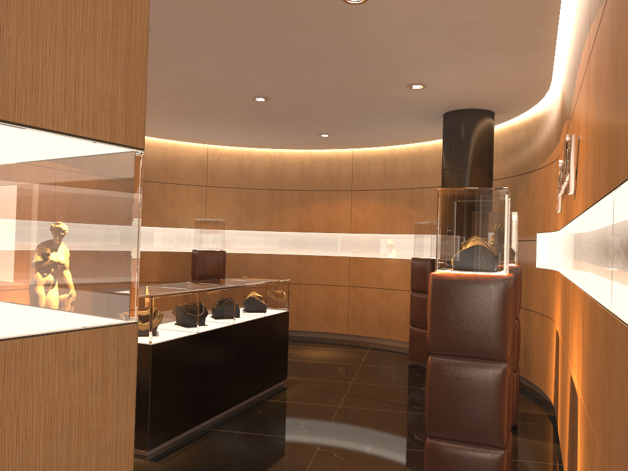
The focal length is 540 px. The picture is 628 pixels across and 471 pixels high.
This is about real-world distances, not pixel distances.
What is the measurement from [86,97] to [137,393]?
3445 millimetres

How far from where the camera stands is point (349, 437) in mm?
4653

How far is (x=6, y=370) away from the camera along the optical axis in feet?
3.32

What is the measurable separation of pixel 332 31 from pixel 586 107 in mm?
2157

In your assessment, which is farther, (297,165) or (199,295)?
(297,165)

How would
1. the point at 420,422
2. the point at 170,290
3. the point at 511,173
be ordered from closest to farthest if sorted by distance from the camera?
the point at 170,290 < the point at 420,422 < the point at 511,173

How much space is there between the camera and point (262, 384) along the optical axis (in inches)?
228

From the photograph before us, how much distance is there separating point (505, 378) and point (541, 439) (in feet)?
7.11

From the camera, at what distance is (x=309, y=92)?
19.6ft

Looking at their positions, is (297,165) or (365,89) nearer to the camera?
(365,89)

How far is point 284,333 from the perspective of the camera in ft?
20.7

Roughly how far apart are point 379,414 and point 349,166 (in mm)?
5107

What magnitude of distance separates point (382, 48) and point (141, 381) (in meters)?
3.31

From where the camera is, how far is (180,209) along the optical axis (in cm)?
927

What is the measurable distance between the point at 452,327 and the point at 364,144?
6.14m

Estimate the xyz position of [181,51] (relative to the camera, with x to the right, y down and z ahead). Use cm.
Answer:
(-117, -162, 479)

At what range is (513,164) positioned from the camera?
703cm

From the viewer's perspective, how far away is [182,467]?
395cm

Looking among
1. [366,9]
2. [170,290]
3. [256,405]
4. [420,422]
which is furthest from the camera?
[256,405]

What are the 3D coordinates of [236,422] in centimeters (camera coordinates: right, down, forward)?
(-71, 170, 494)

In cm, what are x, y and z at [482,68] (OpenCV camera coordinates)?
(156, -154, 503)

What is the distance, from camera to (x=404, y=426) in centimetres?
498

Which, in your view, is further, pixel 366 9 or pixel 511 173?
pixel 511 173
